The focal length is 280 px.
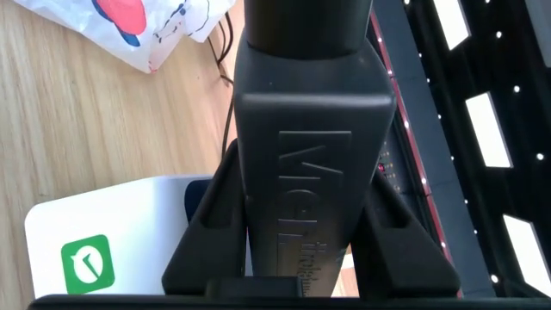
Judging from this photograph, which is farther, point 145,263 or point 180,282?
point 145,263

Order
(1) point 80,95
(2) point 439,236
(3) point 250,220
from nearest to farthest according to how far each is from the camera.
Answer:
(3) point 250,220
(1) point 80,95
(2) point 439,236

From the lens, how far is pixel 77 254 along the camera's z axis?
0.10m

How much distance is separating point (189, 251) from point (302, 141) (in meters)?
0.04

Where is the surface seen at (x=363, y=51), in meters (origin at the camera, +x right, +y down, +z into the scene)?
(0.020, -0.024, 0.064)

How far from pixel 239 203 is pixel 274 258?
1.01 inches

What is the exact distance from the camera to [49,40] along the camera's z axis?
0.14 meters

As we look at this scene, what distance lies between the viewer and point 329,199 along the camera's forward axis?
74 millimetres

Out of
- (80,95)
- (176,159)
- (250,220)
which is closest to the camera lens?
(250,220)

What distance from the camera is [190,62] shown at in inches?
13.04

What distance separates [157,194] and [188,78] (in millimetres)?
236

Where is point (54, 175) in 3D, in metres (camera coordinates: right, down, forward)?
(-0.094, 0.008, 0.120)

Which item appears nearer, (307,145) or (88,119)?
(307,145)

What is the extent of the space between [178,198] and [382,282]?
7.3 centimetres

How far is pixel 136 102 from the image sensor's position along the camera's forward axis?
196 millimetres

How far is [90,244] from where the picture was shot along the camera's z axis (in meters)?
0.10

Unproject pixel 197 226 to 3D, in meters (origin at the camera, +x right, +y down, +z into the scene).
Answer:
(-0.021, 0.019, 0.077)

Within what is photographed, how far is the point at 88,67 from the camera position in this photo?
0.16 m

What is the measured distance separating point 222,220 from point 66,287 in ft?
0.20

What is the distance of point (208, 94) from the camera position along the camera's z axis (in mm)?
359

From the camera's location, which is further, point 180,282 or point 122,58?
point 122,58

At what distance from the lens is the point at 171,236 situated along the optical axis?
98 mm

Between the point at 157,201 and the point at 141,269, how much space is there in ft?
0.08
